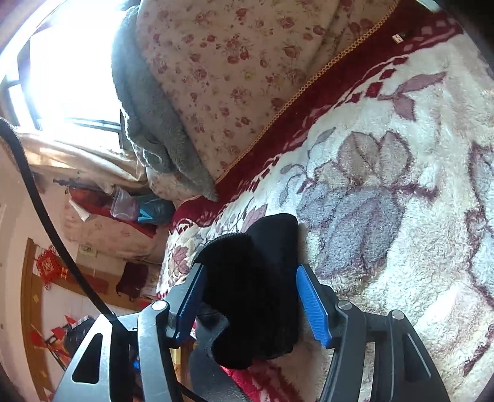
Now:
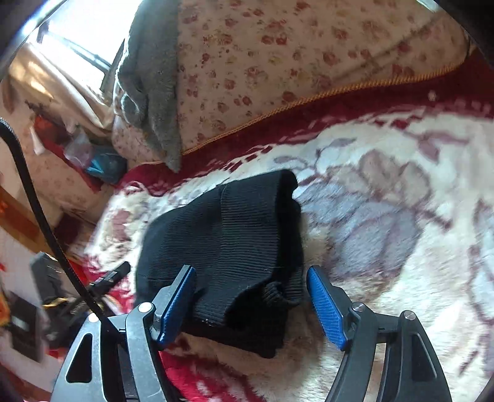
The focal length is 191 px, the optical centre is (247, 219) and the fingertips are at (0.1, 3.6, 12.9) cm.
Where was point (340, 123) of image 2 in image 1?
[324, 113]
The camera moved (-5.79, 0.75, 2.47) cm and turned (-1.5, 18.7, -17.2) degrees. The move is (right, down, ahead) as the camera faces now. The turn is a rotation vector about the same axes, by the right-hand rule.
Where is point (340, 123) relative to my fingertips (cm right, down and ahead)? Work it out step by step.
In image 1: (324, 113)
Lens distortion: significant, but it mostly cancels in the depth
Without the rotation = (324, 113) rotated by (1.5, -18.7, 17.2) degrees = (285, 133)
Shift in x = 285 - 340 = -55 px
Pixels from centre = 285 - 247 = 38 px
Depth = (focal length * move right - pixels from centre * move ahead) / shift = (191 * (-5.79) - 38 * 2.47) / (-55) = (-1105.89 - 93.86) / (-55) = -1199.75 / (-55) = 21.8 cm
Right of the camera ≈ 12.8 cm
Down from the camera ≈ -13.2 cm
Offset = (right, down, depth) - fingertips = (12.8, -13.2, 21.8) - (0.1, 3.6, 12.9) = (12.7, -16.8, 8.9) cm
Between the fingers? no
